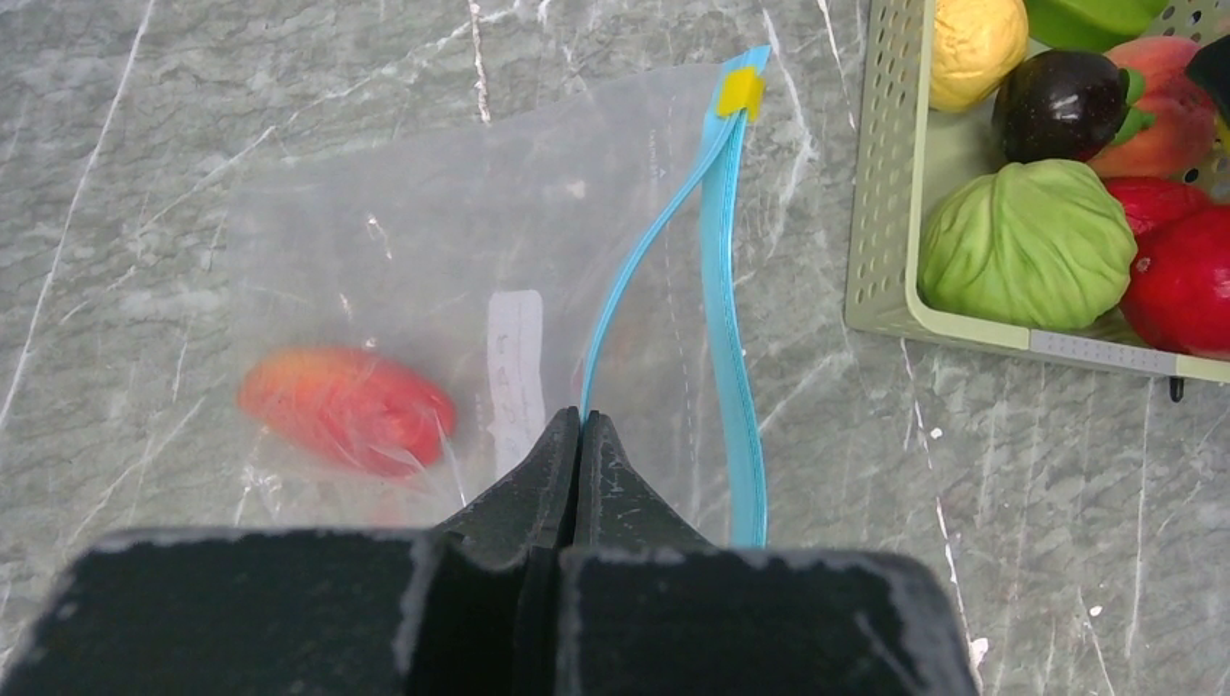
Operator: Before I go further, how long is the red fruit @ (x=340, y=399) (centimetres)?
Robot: 10.8 centimetres
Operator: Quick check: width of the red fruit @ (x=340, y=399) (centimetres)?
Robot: 6.0 centimetres
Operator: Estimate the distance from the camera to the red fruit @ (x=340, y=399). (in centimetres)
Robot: 33.3 centimetres
